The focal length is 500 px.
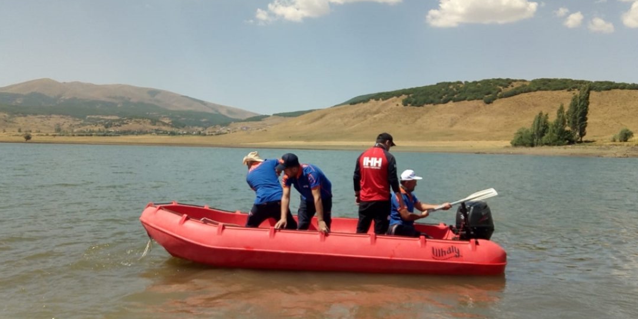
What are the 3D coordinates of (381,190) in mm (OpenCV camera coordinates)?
(965, 478, 7754)

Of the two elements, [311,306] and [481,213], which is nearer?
[311,306]

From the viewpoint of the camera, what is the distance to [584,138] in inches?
2676

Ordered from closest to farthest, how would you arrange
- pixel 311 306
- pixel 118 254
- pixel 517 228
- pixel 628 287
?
pixel 311 306 → pixel 628 287 → pixel 118 254 → pixel 517 228

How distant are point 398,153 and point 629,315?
185 ft

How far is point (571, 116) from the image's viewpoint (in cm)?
6300

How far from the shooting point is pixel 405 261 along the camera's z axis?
25.6ft

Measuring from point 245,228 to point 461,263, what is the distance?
3.47 m

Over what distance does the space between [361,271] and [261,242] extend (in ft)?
5.40

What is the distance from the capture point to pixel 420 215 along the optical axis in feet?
27.9

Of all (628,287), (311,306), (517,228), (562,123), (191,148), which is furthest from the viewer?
(191,148)

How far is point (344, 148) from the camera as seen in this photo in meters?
75.3

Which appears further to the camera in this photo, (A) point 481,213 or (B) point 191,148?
(B) point 191,148

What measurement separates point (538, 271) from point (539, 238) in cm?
314

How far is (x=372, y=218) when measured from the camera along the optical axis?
8102mm

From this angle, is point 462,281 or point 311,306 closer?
point 311,306

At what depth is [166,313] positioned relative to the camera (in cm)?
612

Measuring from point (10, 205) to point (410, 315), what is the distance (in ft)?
42.2

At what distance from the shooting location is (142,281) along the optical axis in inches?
298

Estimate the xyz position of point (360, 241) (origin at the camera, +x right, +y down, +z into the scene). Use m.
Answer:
(0.65, 1.29, 7.94)

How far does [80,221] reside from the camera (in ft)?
40.2

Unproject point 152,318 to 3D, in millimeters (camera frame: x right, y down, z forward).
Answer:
(-1989, 1891, 5971)

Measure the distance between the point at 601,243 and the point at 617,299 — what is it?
4.33 m
